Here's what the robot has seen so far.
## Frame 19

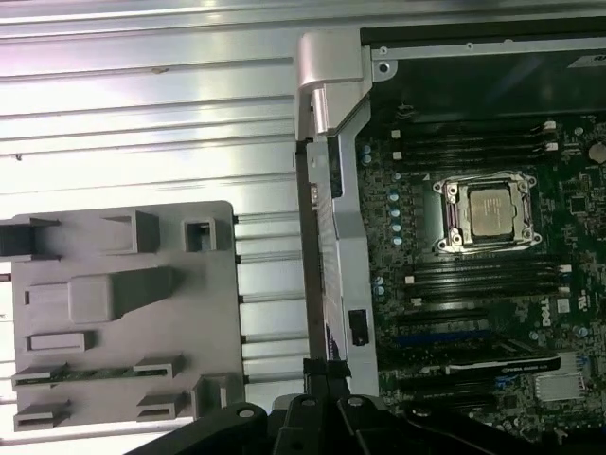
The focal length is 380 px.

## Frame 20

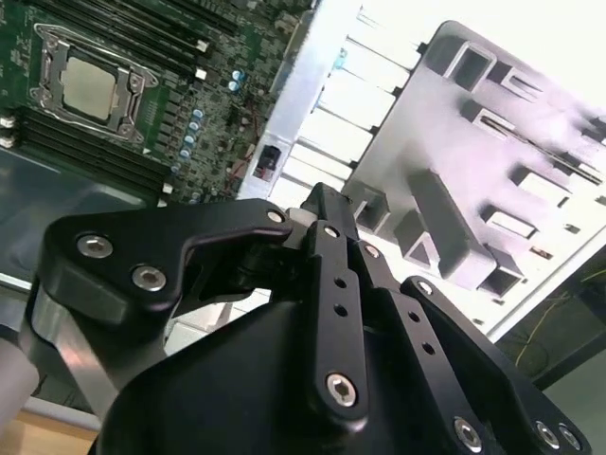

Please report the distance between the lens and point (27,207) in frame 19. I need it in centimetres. 37.2 centimeters
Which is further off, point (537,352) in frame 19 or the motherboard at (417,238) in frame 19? the motherboard at (417,238) in frame 19
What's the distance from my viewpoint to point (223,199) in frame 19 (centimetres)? 37.6 centimeters
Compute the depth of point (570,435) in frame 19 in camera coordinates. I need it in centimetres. 35.3 centimeters
